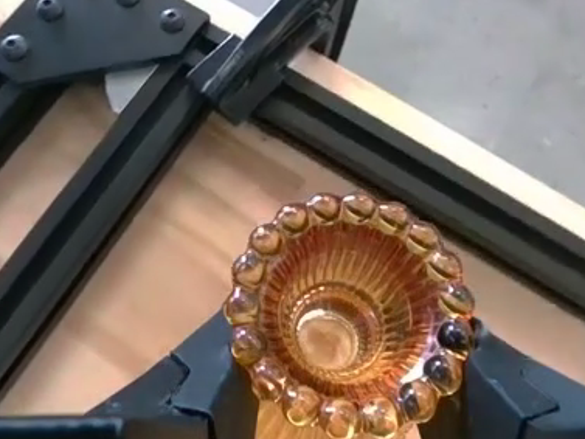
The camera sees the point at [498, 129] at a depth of 1.149 m.
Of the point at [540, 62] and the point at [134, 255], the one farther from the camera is the point at [540, 62].
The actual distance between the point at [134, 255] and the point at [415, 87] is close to 1.081 m.
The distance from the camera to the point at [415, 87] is 1.163 m.
